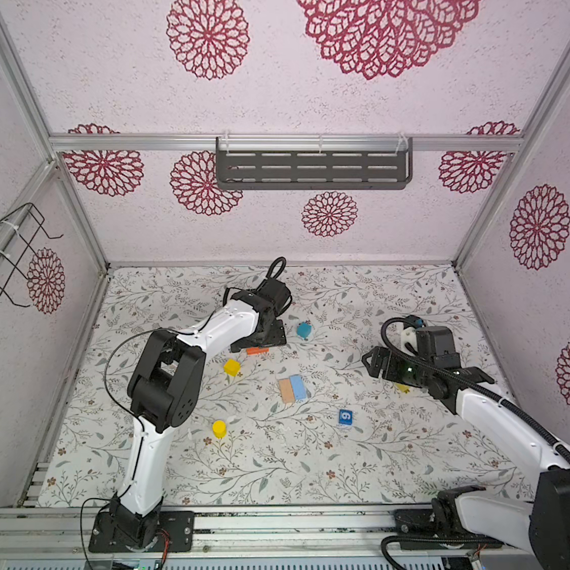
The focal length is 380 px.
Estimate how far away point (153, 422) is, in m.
0.574
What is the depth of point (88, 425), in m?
0.899
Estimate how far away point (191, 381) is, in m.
0.548
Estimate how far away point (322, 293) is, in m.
1.166
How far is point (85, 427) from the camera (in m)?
0.896
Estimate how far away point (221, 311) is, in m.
0.674
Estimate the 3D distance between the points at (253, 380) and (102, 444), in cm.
38.1
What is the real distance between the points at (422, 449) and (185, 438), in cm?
54.6
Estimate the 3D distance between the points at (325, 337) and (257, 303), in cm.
39.7
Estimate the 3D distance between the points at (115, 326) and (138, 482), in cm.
56.6
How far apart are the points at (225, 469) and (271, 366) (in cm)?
28.1
